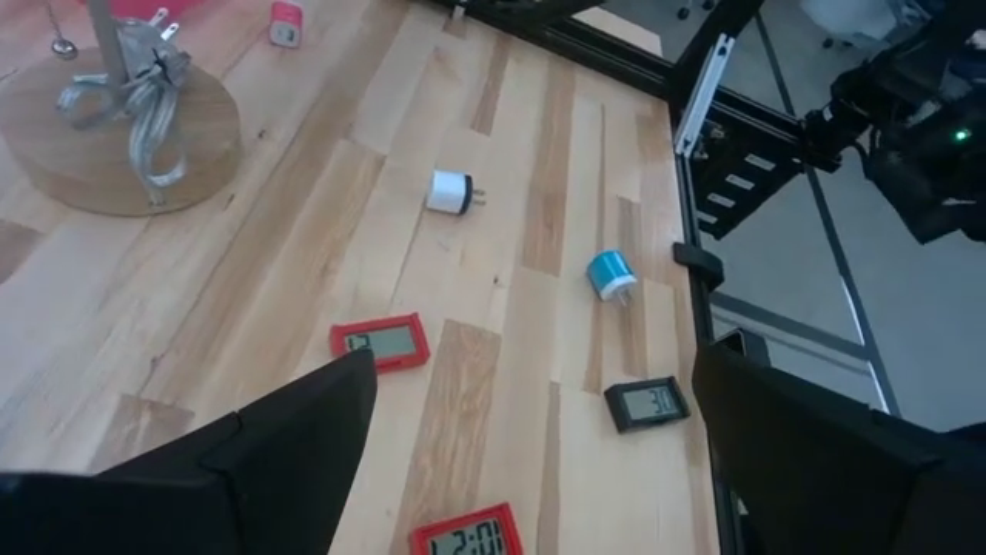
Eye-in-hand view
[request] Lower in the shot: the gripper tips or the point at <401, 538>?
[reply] the point at <401, 538>
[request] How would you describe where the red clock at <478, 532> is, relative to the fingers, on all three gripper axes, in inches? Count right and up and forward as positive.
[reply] (-0.8, -7.5, 5.3)
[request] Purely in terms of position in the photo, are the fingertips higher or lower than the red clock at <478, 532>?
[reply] higher
